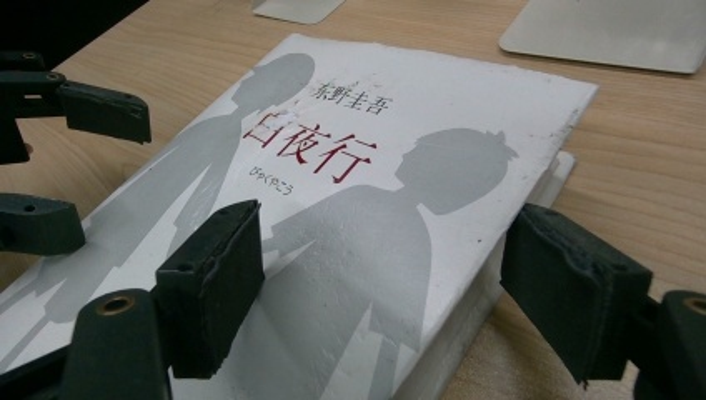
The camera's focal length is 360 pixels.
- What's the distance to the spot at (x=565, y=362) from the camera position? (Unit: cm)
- 7.2 cm.
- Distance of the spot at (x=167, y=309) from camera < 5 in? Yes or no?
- Yes.
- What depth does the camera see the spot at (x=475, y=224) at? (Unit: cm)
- 9.2 cm.
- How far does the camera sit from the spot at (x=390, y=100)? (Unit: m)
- 0.129 m.
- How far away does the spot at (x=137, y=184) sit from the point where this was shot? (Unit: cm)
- 14.6 cm.
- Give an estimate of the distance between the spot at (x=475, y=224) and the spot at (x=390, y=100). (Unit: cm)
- 5.8 cm.
